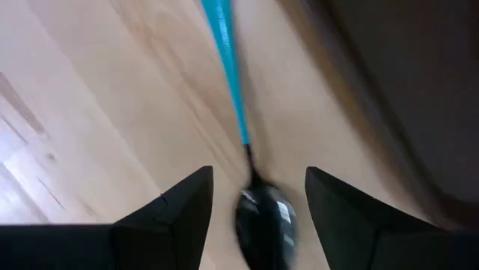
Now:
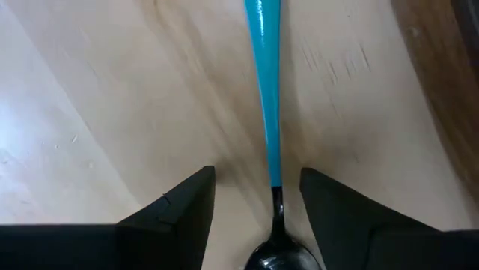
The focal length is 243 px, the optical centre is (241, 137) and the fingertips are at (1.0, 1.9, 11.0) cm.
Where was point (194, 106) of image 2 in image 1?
[178, 101]
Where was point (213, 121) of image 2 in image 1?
[192, 110]
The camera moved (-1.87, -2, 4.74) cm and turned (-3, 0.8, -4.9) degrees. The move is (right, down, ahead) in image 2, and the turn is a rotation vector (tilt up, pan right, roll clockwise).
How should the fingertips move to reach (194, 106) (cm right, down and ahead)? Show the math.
Same point in image 1: (178, 101)
Lens distortion: small
Corrected for the turn = (178, 101) rotated by (3, -0.8, 4.9) degrees = (178, 82)
Disparity in y = 82 - 106 = -24 px
Pixels from centre = 82 - 137 = -55 px
Depth = (focal length · move down - pixels from centre · move ahead) / disparity = (243 · (-2) - (-55) · 4.74) / (-24) = (-486 - (-260.7)) / (-24) = -225.3 / (-24) = 9.4 cm
Right of the camera = (x - centre x) · depth / focal length = (194 - 241) · 9.4 / 243 = -1.8 cm
Down from the camera = (y - centre y) · depth / focal length = (106 - 137) · 9.4 / 243 = -1.2 cm
Offset = (right, down, depth) - fingertips = (-1.8, -1.2, 9.4) - (1.0, 1.9, 11.0) = (-2.8, -3.1, -1.6) cm
Between the fingers? no
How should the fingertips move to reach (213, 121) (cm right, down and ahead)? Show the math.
Same point in image 1: (192, 110)
Lens distortion: small
Corrected for the turn = (192, 110) rotated by (3, -0.8, 4.9) degrees = (191, 93)
Disparity in y = 93 - 121 = -28 px
Pixels from centre = 93 - 137 = -44 px
Depth = (focal length · move down - pixels from centre · move ahead) / disparity = (243 · (-2) - (-44) · 4.74) / (-28) = (-486 - (-208.56)) / (-28) = -277.44 / (-28) = 9.9 cm
Right of the camera = (x - centre x) · depth / focal length = (213 - 241) · 9.9 / 243 = -1.1 cm
Down from the camera = (y - centre y) · depth / focal length = (121 - 137) · 9.9 / 243 = -0.7 cm
Offset = (right, down, depth) - fingertips = (-1.1, -0.7, 9.9) - (1.0, 1.9, 11.0) = (-2.1, -2.6, -1.1) cm
Between the fingers? no
